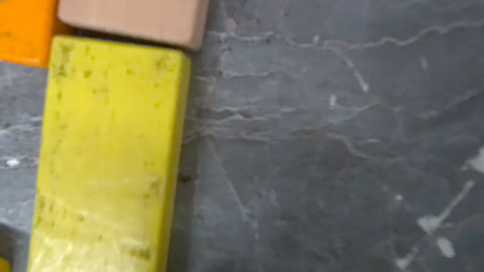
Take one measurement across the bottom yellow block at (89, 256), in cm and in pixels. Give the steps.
True size ~ 2.9 cm
Edge pixels: (30, 249), (164, 265)
Size in the image = sqrt((164 - 30)**2 + (265 - 249)**2) = 135 px
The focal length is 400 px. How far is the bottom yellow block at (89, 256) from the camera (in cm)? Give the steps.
Depth = focal length * true size / size in the image = 400 * 2.9 / 135 = 8.6 cm
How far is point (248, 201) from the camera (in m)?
0.096
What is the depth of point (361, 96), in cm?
9.2
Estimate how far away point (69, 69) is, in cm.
8.5
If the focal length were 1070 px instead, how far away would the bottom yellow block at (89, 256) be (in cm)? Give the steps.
Depth = focal length * true size / size in the image = 1070 * 2.9 / 135 = 23.0 cm
